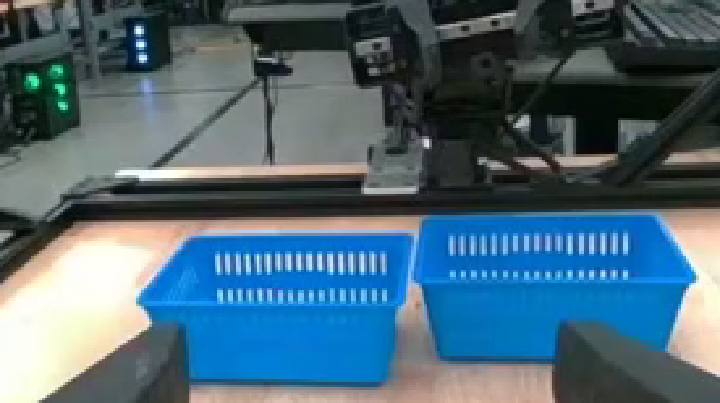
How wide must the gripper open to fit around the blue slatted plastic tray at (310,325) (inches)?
approx. 5.5 inches
